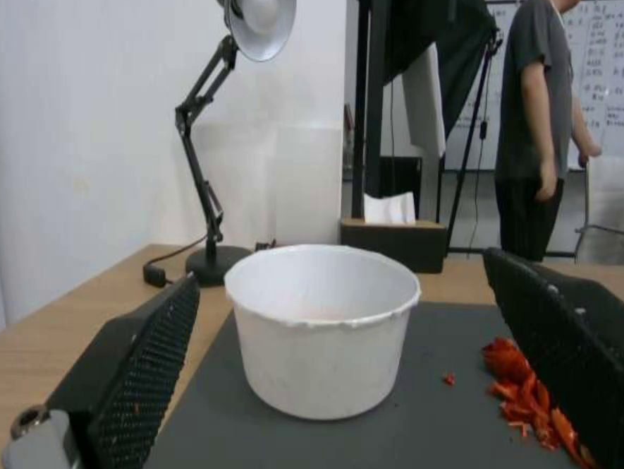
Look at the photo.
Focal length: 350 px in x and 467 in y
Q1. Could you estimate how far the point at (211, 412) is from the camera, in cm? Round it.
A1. About 38 centimeters.

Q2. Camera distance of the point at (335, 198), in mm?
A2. About 844 millimeters.

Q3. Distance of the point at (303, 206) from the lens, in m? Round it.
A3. About 0.86 meters.

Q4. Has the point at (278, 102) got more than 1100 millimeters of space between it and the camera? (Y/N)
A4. N.

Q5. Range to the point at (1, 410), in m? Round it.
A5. About 0.36 meters.

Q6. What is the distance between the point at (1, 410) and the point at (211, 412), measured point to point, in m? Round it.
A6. About 0.22 meters.

